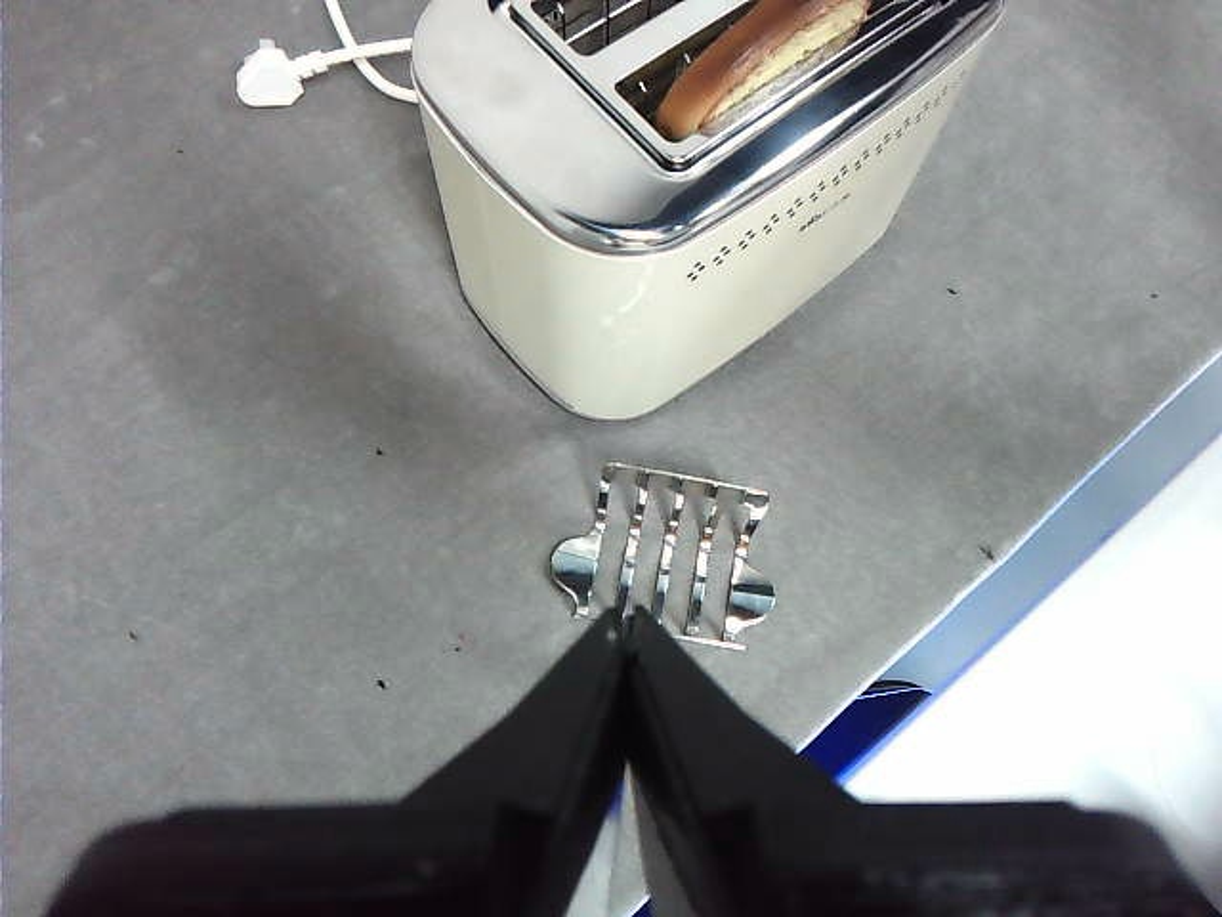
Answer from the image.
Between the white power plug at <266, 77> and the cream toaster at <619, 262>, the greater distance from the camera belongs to the white power plug.
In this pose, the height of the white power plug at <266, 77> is 2.7 centimetres.
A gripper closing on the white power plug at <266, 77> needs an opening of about 3.7 centimetres.
